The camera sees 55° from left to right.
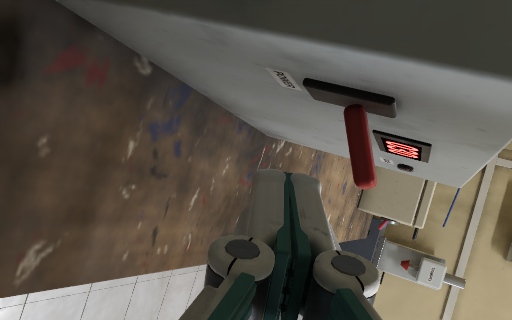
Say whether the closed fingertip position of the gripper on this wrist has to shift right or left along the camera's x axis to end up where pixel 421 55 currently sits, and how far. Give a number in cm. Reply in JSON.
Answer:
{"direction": "right", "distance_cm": 4.1}

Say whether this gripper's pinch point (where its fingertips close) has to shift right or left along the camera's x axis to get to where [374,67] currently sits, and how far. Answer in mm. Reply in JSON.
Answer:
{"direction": "right", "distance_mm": 31}

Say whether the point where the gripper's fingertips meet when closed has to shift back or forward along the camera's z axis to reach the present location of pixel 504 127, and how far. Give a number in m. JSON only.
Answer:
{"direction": "forward", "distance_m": 0.022}

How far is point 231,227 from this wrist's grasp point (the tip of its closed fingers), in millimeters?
336

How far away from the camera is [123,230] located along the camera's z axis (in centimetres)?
31.7

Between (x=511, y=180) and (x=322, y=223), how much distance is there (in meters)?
2.839

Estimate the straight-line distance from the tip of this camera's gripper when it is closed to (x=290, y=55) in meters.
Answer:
0.062

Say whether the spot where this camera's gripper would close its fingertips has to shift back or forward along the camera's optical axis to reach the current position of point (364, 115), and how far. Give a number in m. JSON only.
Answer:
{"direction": "forward", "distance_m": 0.036}

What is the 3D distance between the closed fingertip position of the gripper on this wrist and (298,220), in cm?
2.6

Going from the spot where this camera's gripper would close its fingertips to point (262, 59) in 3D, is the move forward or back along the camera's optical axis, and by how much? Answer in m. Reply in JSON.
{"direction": "forward", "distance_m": 0.033}

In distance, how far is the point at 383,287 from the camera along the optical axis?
2.764 m

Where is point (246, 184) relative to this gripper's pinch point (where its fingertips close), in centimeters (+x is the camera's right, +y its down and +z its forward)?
(-1.9, 0.5, 33.7)

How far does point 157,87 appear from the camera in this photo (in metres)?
0.309

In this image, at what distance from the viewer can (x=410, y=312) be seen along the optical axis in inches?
106.43

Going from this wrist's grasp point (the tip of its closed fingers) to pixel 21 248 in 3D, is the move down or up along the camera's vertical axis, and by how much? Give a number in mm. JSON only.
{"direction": "down", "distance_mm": 22}

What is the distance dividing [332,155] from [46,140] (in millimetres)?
692

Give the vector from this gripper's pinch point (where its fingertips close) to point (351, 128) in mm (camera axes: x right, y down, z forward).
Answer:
(31, -34, 35)

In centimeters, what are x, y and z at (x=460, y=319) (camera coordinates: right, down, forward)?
(109.6, 85.5, 262.3)

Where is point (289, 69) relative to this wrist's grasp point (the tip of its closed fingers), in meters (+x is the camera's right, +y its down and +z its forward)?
(0.005, -0.059, 0.036)

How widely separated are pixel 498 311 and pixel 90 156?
2.796 meters
